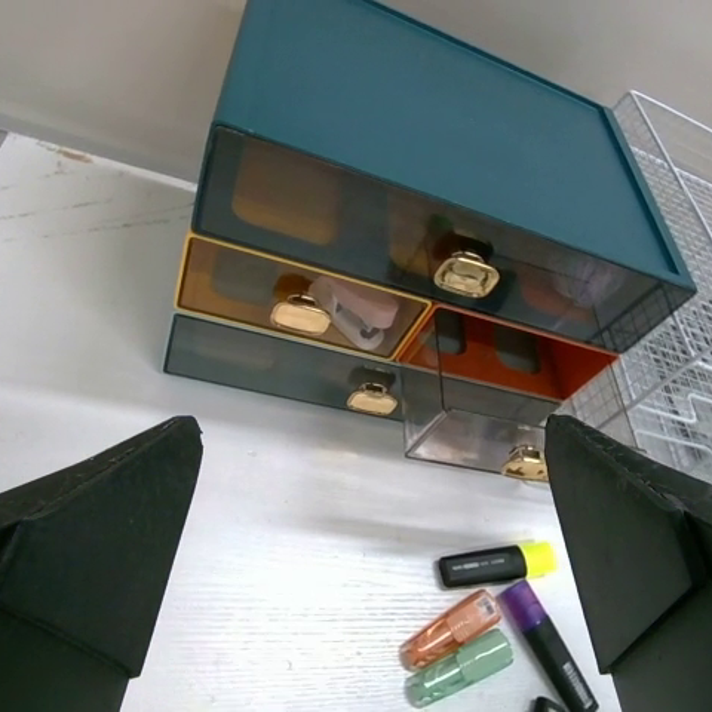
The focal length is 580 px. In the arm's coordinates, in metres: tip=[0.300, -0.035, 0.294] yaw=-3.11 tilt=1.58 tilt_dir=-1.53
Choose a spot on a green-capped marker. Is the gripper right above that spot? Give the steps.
Green-capped marker: pixel (481, 659)
Going straight down, the gripper lands at: (197, 668)
Gap right in the picture ~ 0.194 m
Gap up in the picture ~ 0.020 m
Picture right, in the arm's axes = (cos(yaw), sin(yaw)) = (cos(-3.11), sin(-3.11)) = (-1.000, -0.032)
Picture up, in the arm's axes = (-sin(yaw), cos(yaw)) = (0.032, -1.000)
Move = gap right * picture right + gap up * picture up = 0.194 * (-1.000, -0.032) + 0.020 * (0.032, -1.000) = (-0.193, -0.026) m
Target = tip + move = (0.300, -0.035) + (-0.193, -0.026) = (0.107, -0.061) m
Length of the move = sqrt((-0.193)**2 + (-0.026)**2) = 0.195 m
Lined up (within 0.02 m)? 0.195 >= 0.02, so no
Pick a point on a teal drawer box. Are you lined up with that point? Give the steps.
Teal drawer box: pixel (384, 155)
Going straight down, the gripper lands at: (197, 668)
Gap right in the picture ~ 0.023 m
Gap up in the picture ~ 0.222 m
Picture right, in the arm's axes = (cos(yaw), sin(yaw)) = (cos(-3.11), sin(-3.11)) = (-1.000, -0.032)
Picture up, in the arm's axes = (-sin(yaw), cos(yaw)) = (0.032, -1.000)
Move = gap right * picture right + gap up * picture up = 0.023 * (-1.000, -0.032) + 0.222 * (0.032, -1.000) = (-0.016, -0.223) m
Target = tip + move = (0.300, -0.035) + (-0.016, -0.223) = (0.284, -0.258) m
Length of the move = sqrt((-0.016)**2 + (-0.223)**2) = 0.224 m
Lined up (within 0.02 m)? 0.224 >= 0.02, so no
